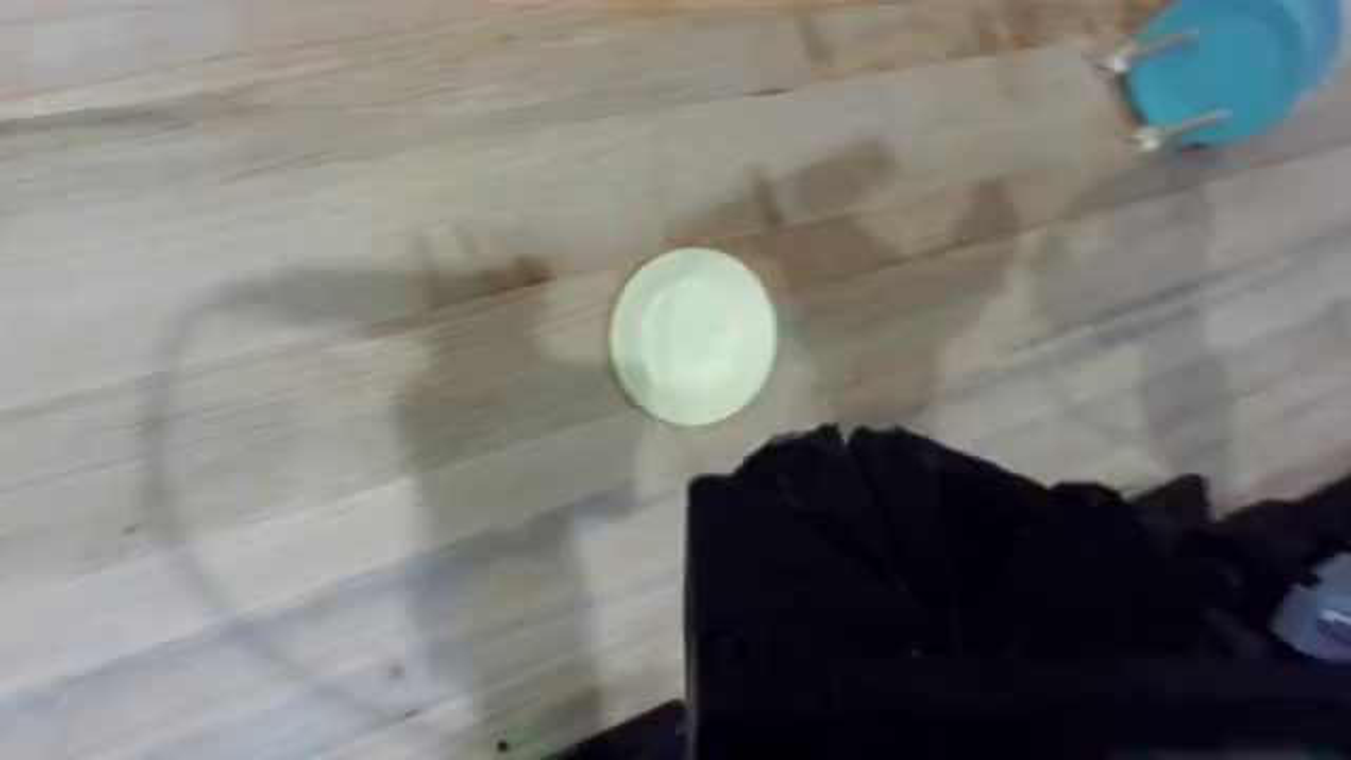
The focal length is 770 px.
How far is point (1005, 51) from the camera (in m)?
0.583
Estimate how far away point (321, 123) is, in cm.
43.0
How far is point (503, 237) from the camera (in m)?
0.465
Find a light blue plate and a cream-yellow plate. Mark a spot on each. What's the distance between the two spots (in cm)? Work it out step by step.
Light blue plate: at (1231, 72), depth ≈ 56.2 cm
Cream-yellow plate: at (691, 319), depth ≈ 50.7 cm
Gap in the image plane ≈ 43.8 cm
Depth gap = 56.2 - 50.7 = 5.5 cm
Distance = sqrt(gap in the image plane^2 + depth gap^2) = sqrt(43.8^2 + 5.5^2) = 44.1 cm
